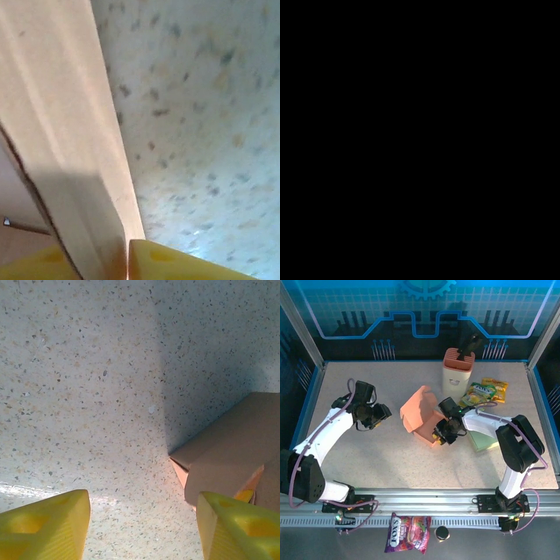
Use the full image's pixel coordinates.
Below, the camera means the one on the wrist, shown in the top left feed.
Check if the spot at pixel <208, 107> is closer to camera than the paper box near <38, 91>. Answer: No.
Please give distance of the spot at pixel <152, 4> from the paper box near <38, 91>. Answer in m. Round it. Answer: Approx. 0.03 meters.
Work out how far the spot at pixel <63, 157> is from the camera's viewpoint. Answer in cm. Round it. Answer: Approx. 6 centimeters.
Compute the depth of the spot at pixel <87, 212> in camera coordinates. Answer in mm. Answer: Approx. 70 millimeters.
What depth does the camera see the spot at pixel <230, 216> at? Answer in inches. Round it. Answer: Approx. 4 inches.
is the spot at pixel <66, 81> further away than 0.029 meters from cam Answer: Yes.
